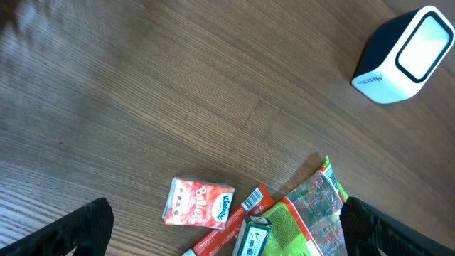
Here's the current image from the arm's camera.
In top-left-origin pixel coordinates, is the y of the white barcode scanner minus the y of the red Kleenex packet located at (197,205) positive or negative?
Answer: negative
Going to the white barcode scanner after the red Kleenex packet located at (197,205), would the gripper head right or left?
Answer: right
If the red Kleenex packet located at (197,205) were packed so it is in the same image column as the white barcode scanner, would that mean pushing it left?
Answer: no
